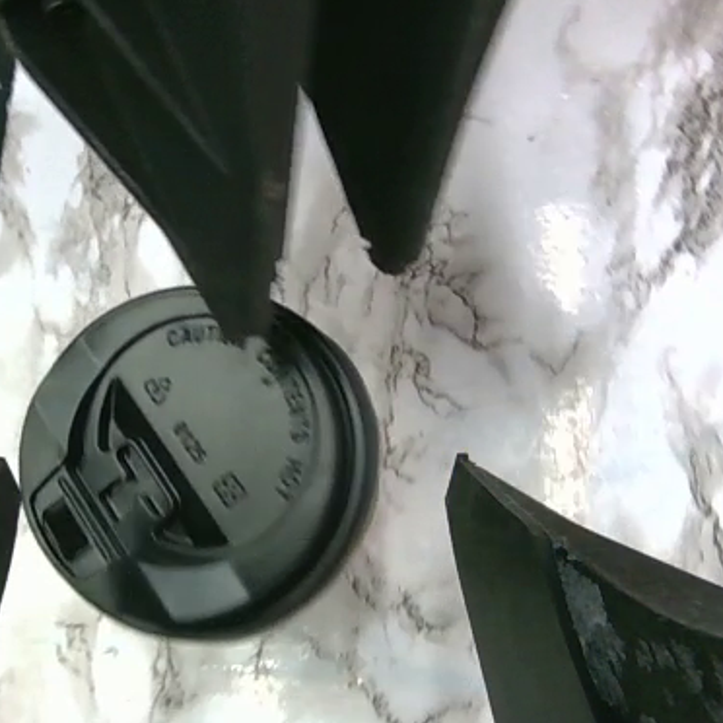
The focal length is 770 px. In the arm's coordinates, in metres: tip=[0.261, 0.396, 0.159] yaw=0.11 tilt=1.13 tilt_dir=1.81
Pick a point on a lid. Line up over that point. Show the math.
Lid: at (197, 473)
Where the gripper would land: (261, 501)
Gap right in the image ≈ -0.015 m
Gap up in the image ≈ 0.007 m
Image right, in the arm's axes = (cos(yaw), sin(yaw)) = (cos(0.11), sin(0.11)) = (0.994, 0.110)
Image up, in the arm's axes = (-sin(yaw), cos(yaw)) = (-0.110, 0.994)
Move = gap right * image right + gap up * image up = -0.015 * (0.994, 0.110) + 0.007 * (-0.110, 0.994) = (-0.016, 0.005) m
Target = tip + move = (0.261, 0.396) + (-0.016, 0.005) = (0.245, 0.401) m
Distance to move = sqrt((-0.016)^2 + 0.005^2) = 0.017 m
Lined up to begin with (within 0.02 m)? 0.017 < 0.02, so yes
